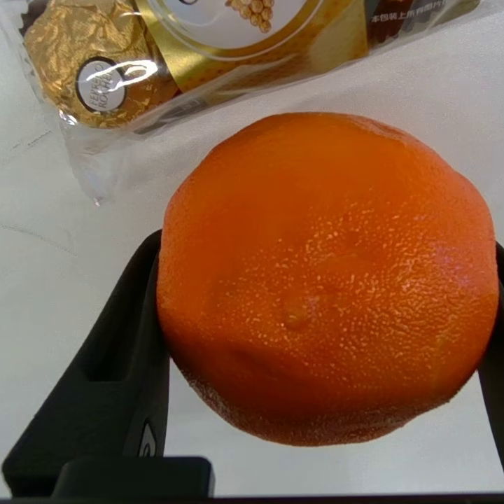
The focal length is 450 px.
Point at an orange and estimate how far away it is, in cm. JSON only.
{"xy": [327, 264], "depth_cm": 7.2}
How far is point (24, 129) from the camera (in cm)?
13.2
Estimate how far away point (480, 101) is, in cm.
12.7
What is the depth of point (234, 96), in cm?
11.4
